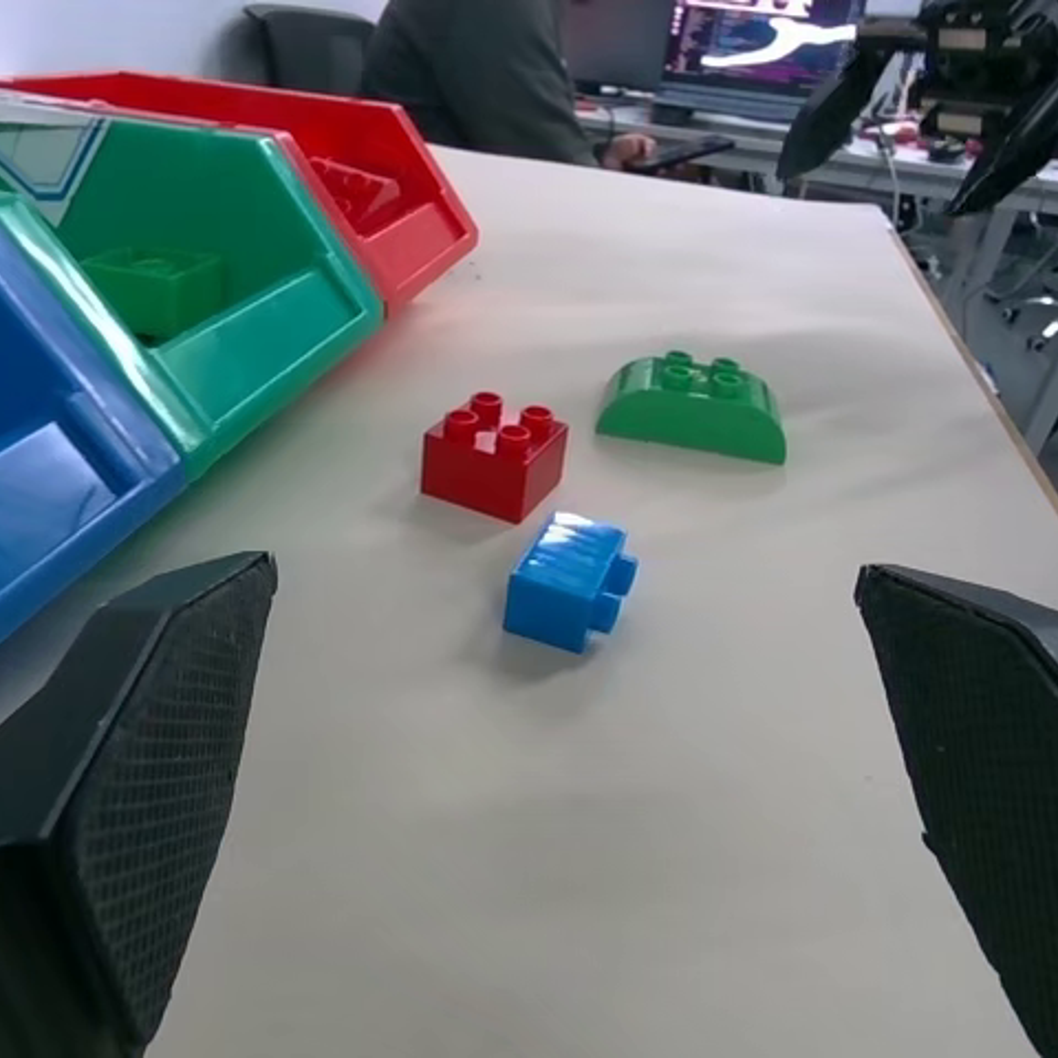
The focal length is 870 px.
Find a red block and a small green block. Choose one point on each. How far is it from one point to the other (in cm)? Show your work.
Red block: at (494, 468), depth ≈ 23.1 cm
Small green block: at (671, 397), depth ≈ 28.2 cm
Gap in the image plane ≈ 6.2 cm
Depth gap = 28.2 - 23.1 = 5.1 cm
Total distance = √(gap in the image plane² + depth gap²) = √(6.2² + 5.1²) = 8.0 cm
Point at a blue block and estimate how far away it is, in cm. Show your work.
Location: (574, 578)
Edge pixels: (519, 565), (619, 598)
Apparent size = √((619 - 519)² + (598 - 565)²) = 105 px
True size ≈ 2.3 cm
Distance = focal length × true size / apparent size = 870 × 2.3 / 105 = 19.1 cm
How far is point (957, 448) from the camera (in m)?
0.303
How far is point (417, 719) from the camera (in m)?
0.167
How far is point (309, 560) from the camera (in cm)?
20.9
